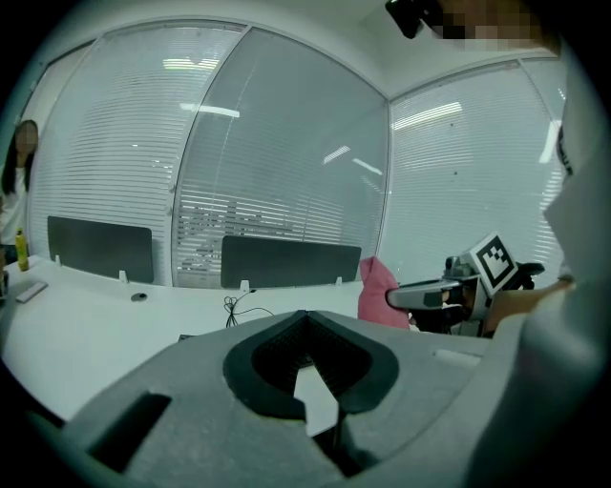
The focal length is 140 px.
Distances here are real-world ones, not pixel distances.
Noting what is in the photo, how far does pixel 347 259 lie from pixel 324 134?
2.510ft

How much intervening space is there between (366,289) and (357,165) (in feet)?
2.96

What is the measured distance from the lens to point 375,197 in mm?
974

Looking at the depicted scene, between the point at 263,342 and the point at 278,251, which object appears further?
the point at 278,251

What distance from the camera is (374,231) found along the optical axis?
1.02 meters

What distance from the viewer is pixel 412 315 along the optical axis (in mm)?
195

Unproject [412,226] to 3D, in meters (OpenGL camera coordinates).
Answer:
(0.711, 0.104, -0.835)

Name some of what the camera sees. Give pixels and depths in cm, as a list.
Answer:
- cloth [379,291]: 19.6 cm

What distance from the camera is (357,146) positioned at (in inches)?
32.77

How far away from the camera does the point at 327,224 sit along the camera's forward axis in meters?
0.82

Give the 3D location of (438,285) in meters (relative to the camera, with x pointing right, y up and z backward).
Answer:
(0.179, -0.059, -0.150)

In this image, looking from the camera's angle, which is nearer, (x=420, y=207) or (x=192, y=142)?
(x=192, y=142)

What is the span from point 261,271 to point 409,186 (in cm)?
109.6

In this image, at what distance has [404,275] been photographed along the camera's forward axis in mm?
866

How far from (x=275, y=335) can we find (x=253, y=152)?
28.37 inches

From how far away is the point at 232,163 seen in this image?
1.794 feet

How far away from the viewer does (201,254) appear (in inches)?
21.50

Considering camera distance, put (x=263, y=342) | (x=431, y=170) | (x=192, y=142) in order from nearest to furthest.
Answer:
(x=263, y=342) < (x=192, y=142) < (x=431, y=170)
